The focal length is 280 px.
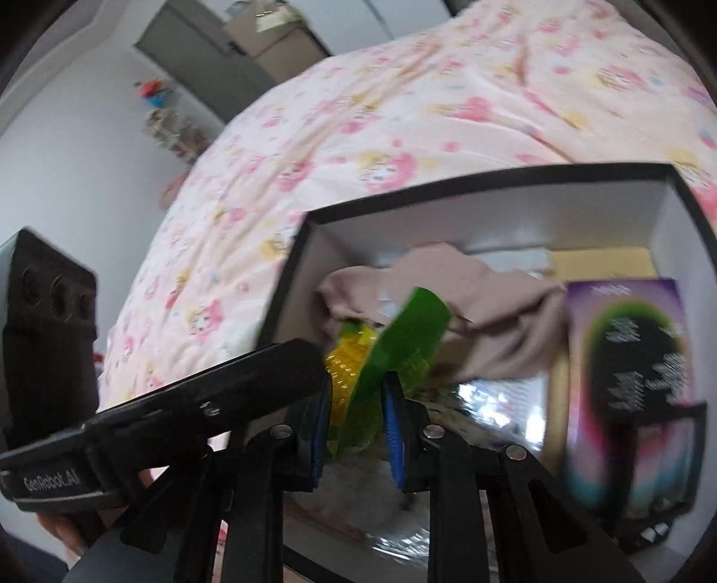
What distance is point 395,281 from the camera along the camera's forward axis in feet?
0.671

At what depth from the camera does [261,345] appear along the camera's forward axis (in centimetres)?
17.5

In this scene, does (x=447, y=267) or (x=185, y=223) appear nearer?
(x=447, y=267)

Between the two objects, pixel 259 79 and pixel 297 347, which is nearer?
pixel 297 347

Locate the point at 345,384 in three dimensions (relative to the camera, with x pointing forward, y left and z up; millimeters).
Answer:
(133, 5, -39)

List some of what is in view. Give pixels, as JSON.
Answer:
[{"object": "purple carton", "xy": [628, 358]}]

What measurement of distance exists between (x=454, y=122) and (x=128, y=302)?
1119mm

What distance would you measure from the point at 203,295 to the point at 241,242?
0.395ft

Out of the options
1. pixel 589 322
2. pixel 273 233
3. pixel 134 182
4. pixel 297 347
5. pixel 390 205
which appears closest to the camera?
pixel 297 347

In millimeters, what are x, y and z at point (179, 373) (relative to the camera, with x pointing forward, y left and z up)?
(394, 298, -115)

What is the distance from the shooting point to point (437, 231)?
0.643ft

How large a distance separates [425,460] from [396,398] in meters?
0.031

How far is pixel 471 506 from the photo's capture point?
0.046m

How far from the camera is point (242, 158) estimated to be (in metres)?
0.679

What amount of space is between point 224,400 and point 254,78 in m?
2.536

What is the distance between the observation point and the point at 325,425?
90mm

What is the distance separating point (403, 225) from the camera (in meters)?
0.200

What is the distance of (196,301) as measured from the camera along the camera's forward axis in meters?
0.450
